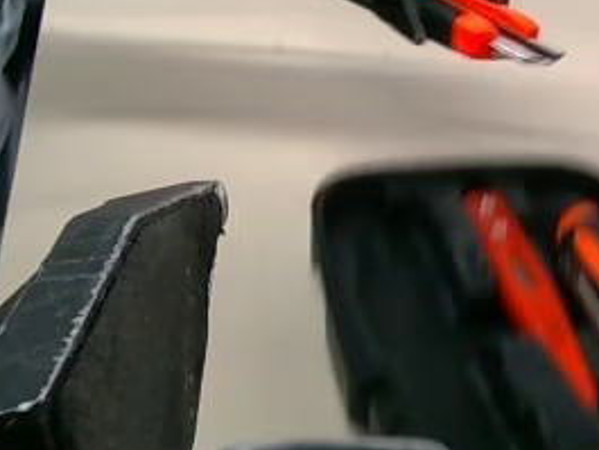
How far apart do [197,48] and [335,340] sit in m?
0.216

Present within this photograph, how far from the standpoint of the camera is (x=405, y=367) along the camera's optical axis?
0.287 meters

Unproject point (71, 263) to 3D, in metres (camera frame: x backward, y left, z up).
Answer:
(-0.074, 0.017, -0.003)

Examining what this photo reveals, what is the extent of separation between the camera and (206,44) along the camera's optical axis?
45.9 centimetres

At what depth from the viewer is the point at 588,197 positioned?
36.0cm

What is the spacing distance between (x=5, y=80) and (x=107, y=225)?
95.0 cm

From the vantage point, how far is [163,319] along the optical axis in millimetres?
81

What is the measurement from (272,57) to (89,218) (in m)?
0.382

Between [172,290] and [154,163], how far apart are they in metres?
0.295

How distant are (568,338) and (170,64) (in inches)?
9.39

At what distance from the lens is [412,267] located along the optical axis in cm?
33.3

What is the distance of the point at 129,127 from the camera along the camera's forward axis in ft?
1.288

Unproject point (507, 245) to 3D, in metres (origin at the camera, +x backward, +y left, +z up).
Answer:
(-0.331, -0.079, -0.008)

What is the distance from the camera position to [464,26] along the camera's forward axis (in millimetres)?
296

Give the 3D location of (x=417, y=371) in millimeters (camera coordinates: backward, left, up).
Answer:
(-289, -39, -47)

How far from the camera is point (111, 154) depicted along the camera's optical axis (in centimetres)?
37.7

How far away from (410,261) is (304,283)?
1.60 inches

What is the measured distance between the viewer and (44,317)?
68mm
